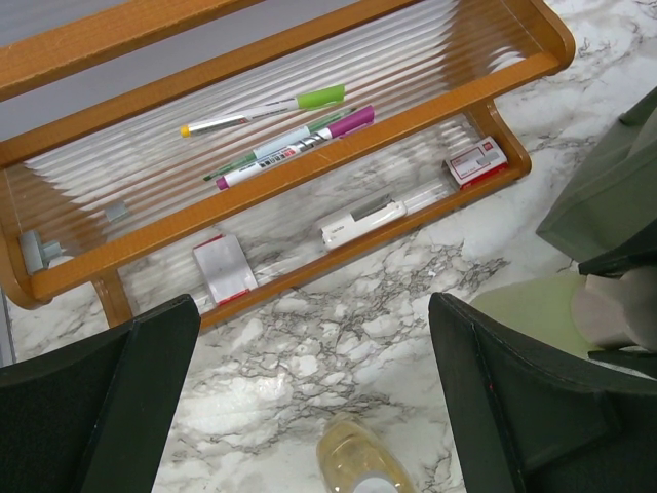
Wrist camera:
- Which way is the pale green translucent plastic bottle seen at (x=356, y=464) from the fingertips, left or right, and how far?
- Right 2.3 cm.
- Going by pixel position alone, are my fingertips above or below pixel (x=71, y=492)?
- Above.
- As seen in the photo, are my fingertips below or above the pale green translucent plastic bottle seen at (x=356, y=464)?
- Above.
